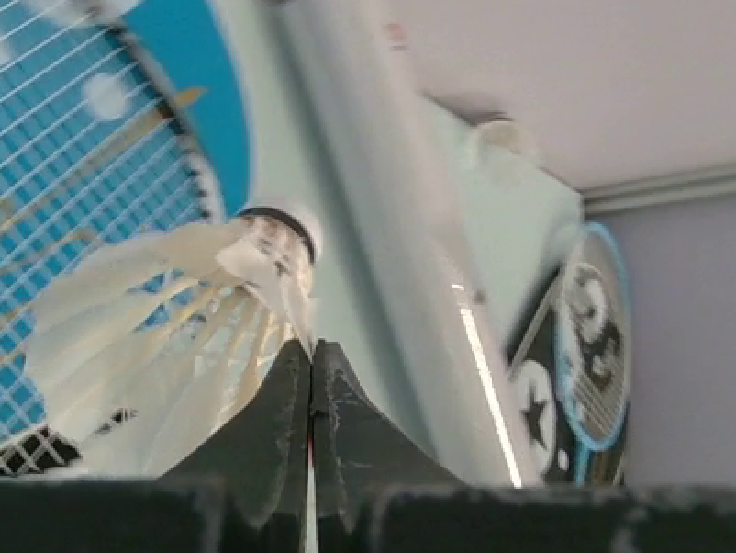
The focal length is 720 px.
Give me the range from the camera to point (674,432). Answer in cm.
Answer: Around 82.4 centimetres
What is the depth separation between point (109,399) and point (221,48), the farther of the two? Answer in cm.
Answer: Around 19.8 centimetres
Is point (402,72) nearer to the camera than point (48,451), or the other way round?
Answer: Point (48,451)
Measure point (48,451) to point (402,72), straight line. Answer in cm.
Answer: Around 28.2 centimetres
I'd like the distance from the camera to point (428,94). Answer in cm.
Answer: Around 60.1 centimetres
